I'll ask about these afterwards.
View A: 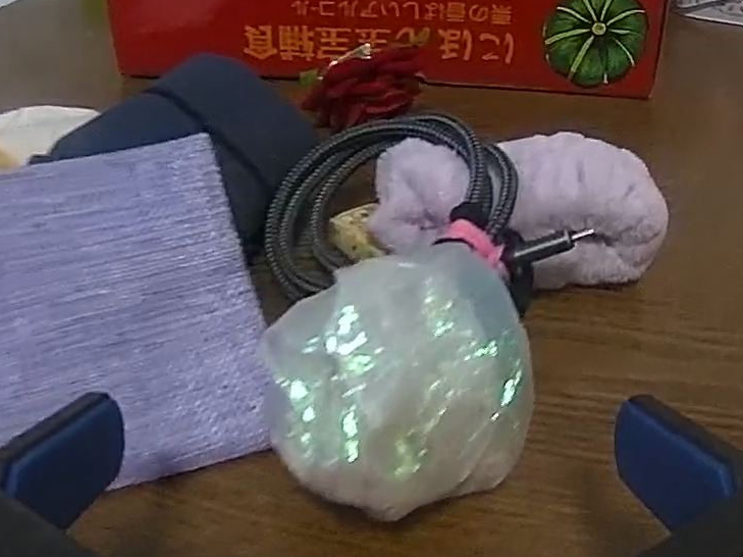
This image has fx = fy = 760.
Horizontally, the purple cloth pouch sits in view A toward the left.
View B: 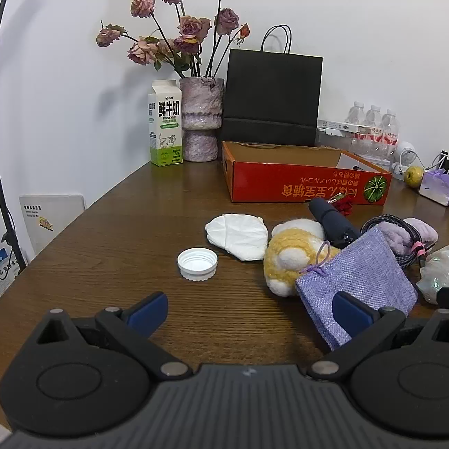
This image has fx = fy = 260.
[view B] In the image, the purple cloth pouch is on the right.
